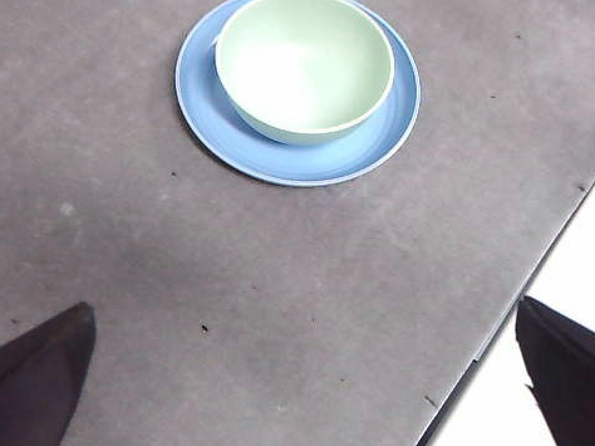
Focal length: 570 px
Q: lateral offset of the bowl at (306, 64) from the gripper fingers? Tell me briefly.
A: Best guess: 0.1 inches to the left.
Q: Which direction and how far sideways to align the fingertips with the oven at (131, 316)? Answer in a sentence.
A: I don't see any oven in this image.
